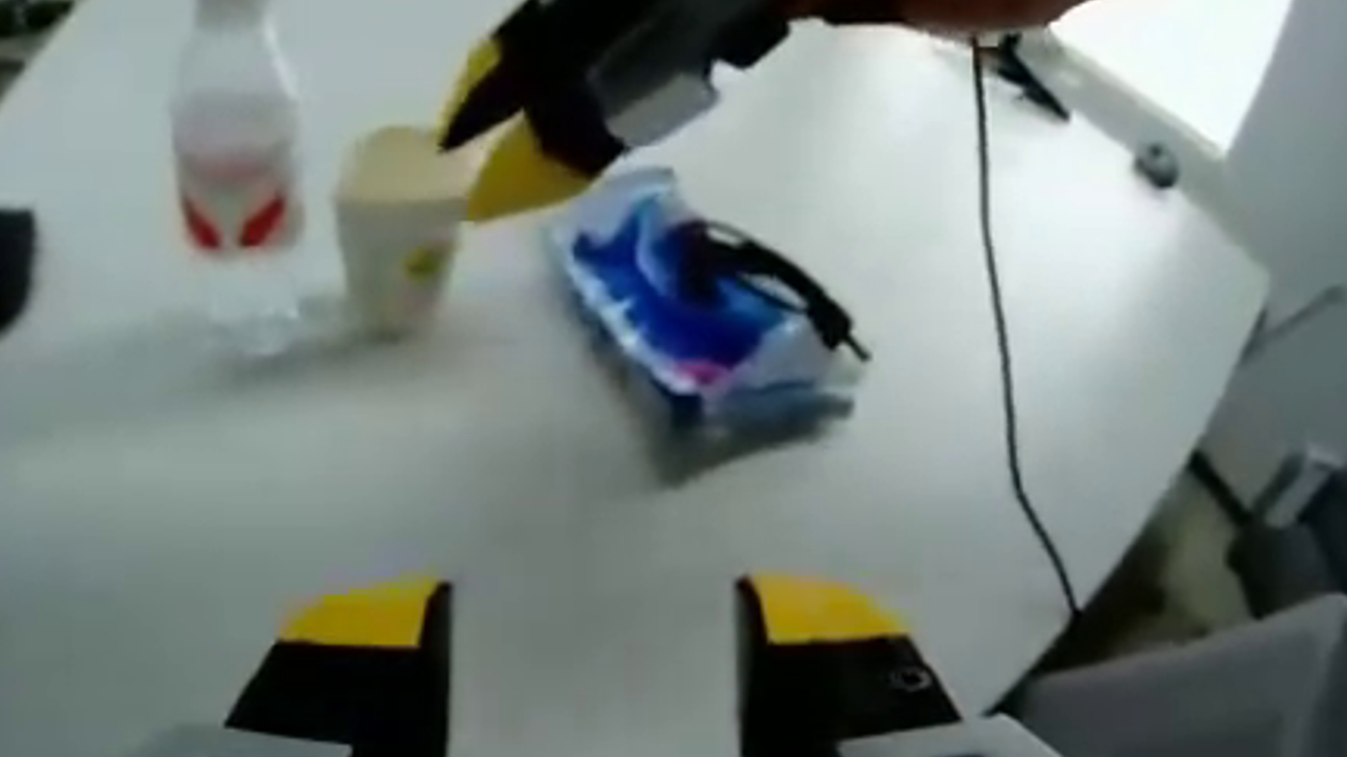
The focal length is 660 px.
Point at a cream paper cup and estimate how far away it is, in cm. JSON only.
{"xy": [397, 222], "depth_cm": 26.3}
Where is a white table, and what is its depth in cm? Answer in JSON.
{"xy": [169, 484], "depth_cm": 21.5}
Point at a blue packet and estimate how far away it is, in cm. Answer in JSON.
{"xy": [687, 297], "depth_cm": 34.1}
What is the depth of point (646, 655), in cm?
21.3
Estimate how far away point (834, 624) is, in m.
0.087
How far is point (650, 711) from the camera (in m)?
0.196
